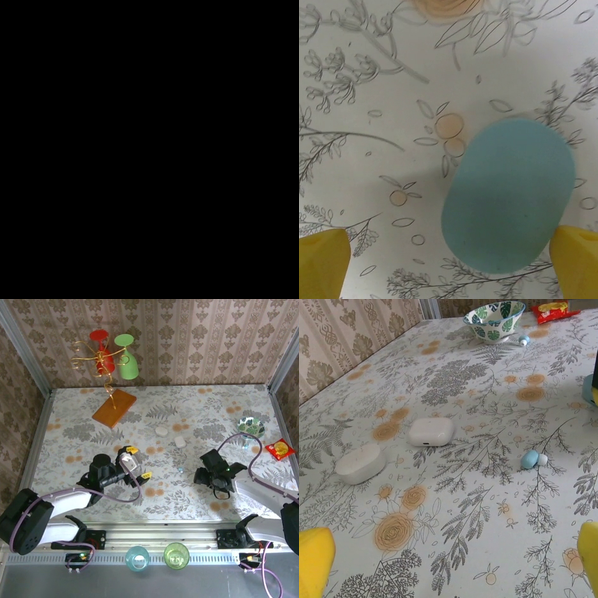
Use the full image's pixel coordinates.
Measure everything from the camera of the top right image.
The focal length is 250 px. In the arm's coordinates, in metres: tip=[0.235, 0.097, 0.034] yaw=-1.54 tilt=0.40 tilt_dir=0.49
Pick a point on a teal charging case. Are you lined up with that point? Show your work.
Teal charging case: pixel (509, 194)
Where the gripper would land: (456, 223)
Error right in the picture ≈ 0.022 m
Error up in the picture ≈ 0.014 m
Picture right, in the arm's axes = (cos(yaw), sin(yaw)) = (cos(-1.54), sin(-1.54)) = (0.031, -1.000)
Picture up, in the arm's axes = (-sin(yaw), cos(yaw)) = (1.000, 0.031)
Move = error right * picture right + error up * picture up = 0.022 * (0.031, -1.000) + 0.014 * (1.000, 0.031) = (0.015, -0.022) m
Target = tip + move = (0.235, 0.097) + (0.015, -0.022) = (0.250, 0.075) m
Length of the move = sqrt(0.015^2 + (-0.022)^2) = 0.027 m
Lined up (within 0.02 m)? 0.027 >= 0.02, so no
